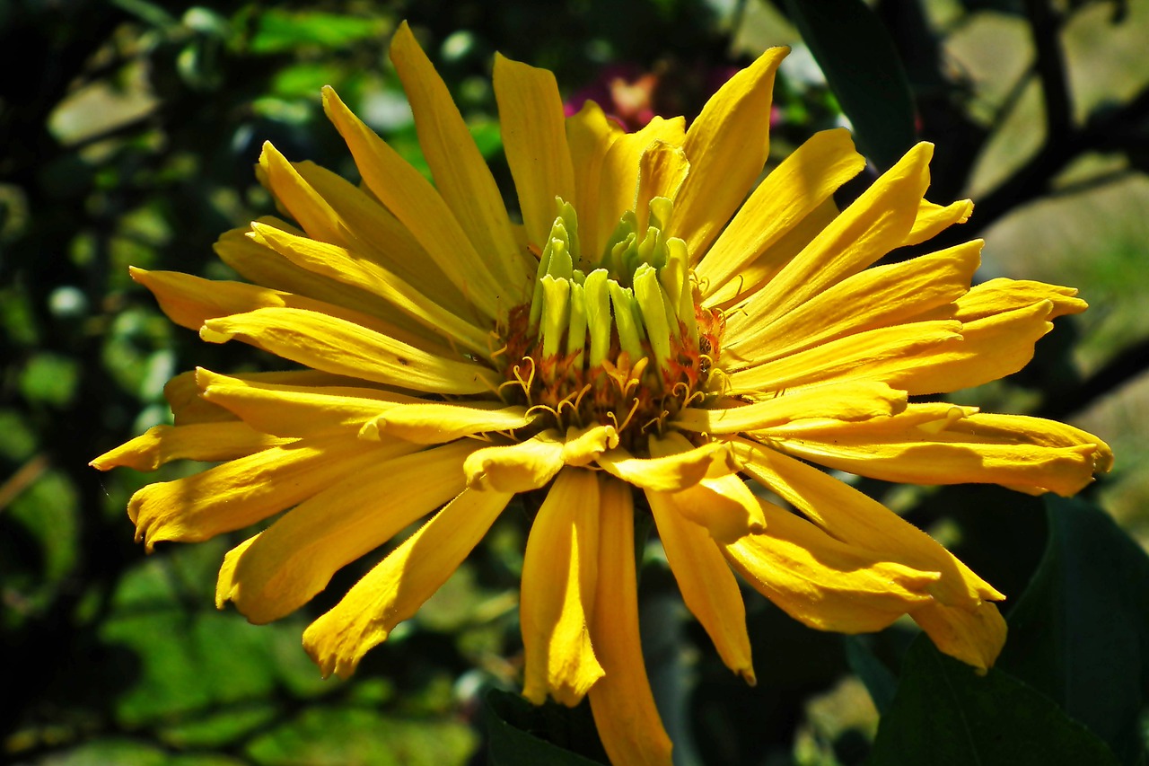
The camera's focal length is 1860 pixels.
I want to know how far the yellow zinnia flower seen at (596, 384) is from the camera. The yellow zinnia flower seen at (596, 384) sits about 0.182 m away.
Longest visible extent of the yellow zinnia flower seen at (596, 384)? Around 0.086 m, longest side.
